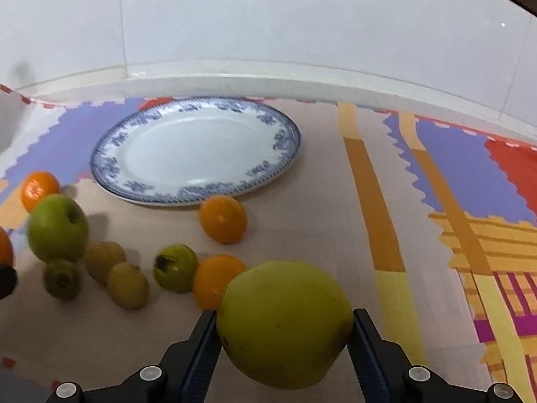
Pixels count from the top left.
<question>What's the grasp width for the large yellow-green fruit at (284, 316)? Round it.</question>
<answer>4 cm</answer>
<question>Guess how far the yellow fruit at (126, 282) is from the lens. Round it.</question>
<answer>15 cm</answer>
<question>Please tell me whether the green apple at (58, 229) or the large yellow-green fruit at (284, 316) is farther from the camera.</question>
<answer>the green apple</answer>
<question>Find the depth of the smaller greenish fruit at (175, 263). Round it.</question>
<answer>16 cm</answer>
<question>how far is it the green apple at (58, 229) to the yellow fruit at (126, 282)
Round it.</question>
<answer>6 cm</answer>
